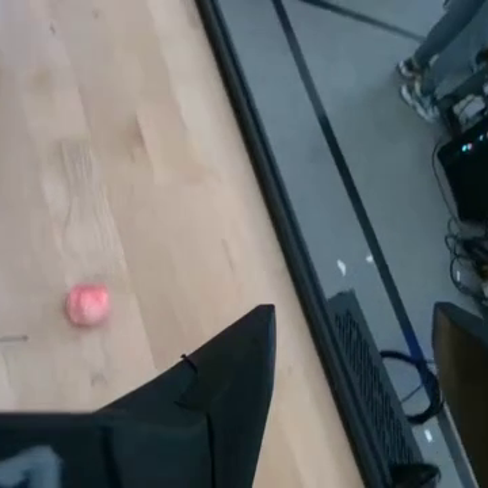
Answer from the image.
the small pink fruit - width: 0.031 meters
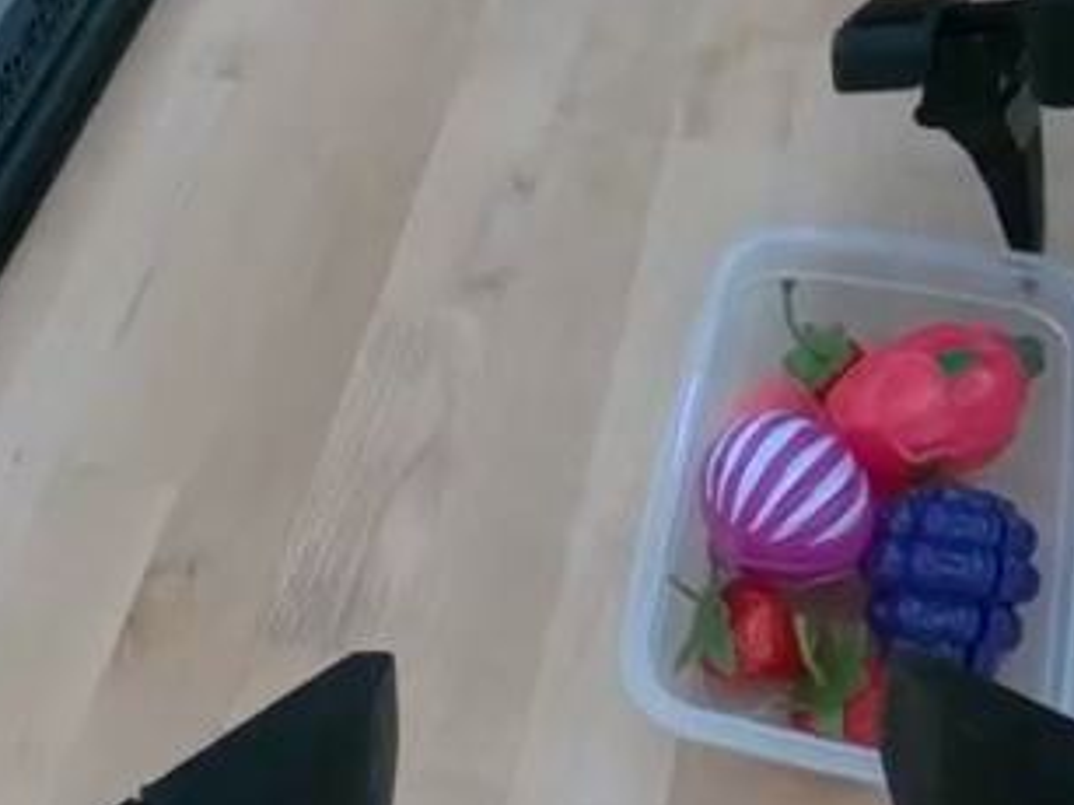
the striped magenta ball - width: 0.050 meters
